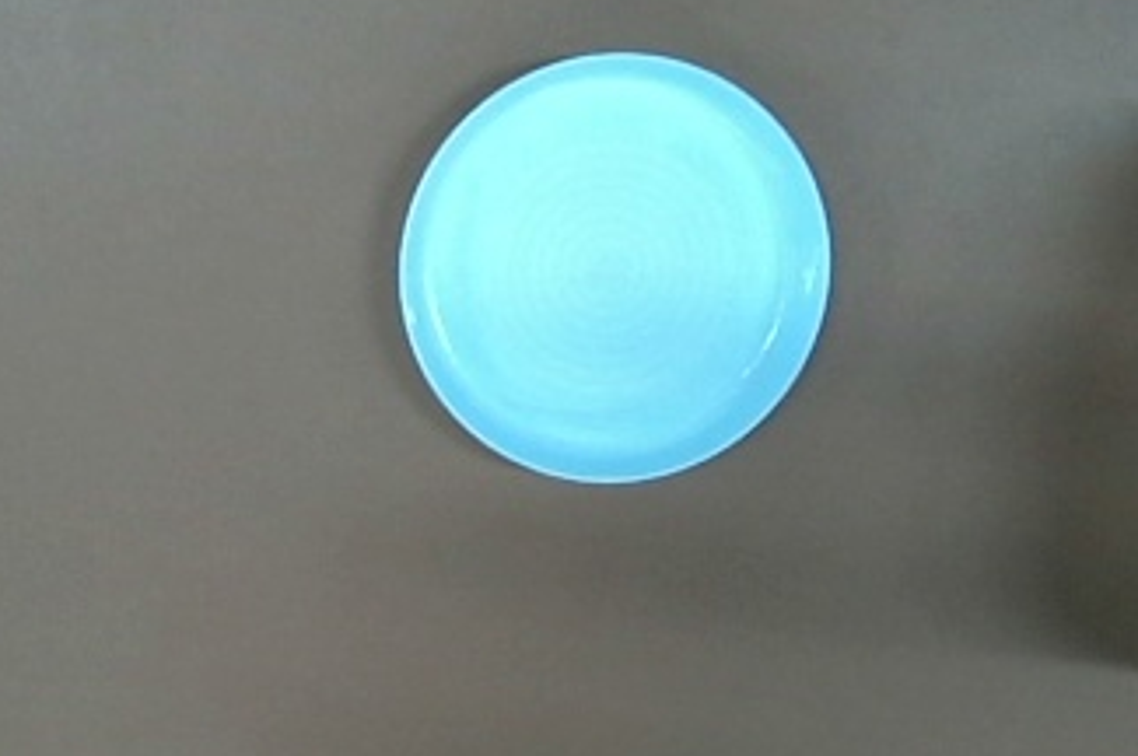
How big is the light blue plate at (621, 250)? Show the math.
Actual size ≈ 18.5 cm
Opposite edges: (400, 267), (828, 267)
Size in the image = 828 − 400 = 428 px
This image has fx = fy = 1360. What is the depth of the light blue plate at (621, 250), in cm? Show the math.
Depth = focal length × actual size ÷ size in the image = 1360 × 18.5 ÷ 428 = 58.8 cm
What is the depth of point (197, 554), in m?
0.630
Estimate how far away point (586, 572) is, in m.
0.632
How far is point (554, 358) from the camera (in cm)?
60.7
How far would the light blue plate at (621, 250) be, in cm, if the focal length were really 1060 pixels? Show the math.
Depth = focal length × actual size ÷ size in the image = 1060 × 18.5 ÷ 428 = 45.8 cm
